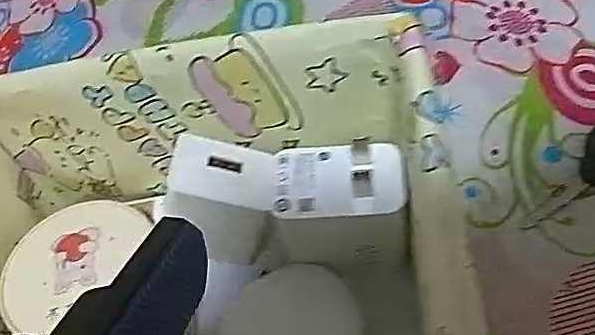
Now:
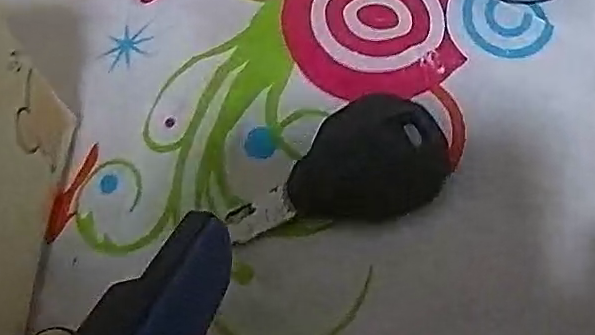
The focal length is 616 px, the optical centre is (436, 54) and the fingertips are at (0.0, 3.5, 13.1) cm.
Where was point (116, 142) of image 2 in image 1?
[466, 168]
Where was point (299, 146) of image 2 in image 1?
[576, 152]
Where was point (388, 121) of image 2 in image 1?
out of view
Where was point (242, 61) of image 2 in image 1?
[525, 112]
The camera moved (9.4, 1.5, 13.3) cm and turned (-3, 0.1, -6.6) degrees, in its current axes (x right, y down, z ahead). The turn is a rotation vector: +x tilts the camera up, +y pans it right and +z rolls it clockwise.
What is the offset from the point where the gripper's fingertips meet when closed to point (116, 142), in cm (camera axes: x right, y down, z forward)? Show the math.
In image 1: (466, 168)
Lens distortion: too large to triangulate
Depth by eye ≈ 14.8 cm
Right of the camera ≈ -8.6 cm
Down from the camera ≈ 2.4 cm
Offset = (right, down, depth) - fingertips = (-8.6, 2.4, 14.8) - (0.0, 3.5, 13.1) = (-8.6, -1.1, 1.7) cm
Would the fingertips close on that exact spot? no
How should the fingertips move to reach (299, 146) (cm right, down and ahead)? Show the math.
In image 1: (576, 152)
Lens distortion: small
With the camera's turn undone = (576, 152) rotated by (3, -0.1, 6.6) degrees = (564, 134)
Shift in x = 564 - 299 = 265 px
Pixels from centre = 564 - 436 = 128 px
Depth = (focal length * move right - pixels from centre * move ahead) / shift = (616 * 9.4 - 128 * 13.3) / 265 = (5790.4 - 1702.4) / 265 = 4088 / 265 = 15.4 cm
Right of the camera = (x - centre x) * depth / focal length = (299 - 436) * 15.4 / 616 = -3.4 cm
Down from the camera = (y - centre y) * depth / focal length = (146 - 54) * 15.4 / 616 = 2.3 cm
Offset = (right, down, depth) - fingertips = (-3.4, 2.3, 15.4) - (0.0, 3.5, 13.1) = (-3.4, -1.2, 2.3) cm
Would the fingertips close on that exact spot? no
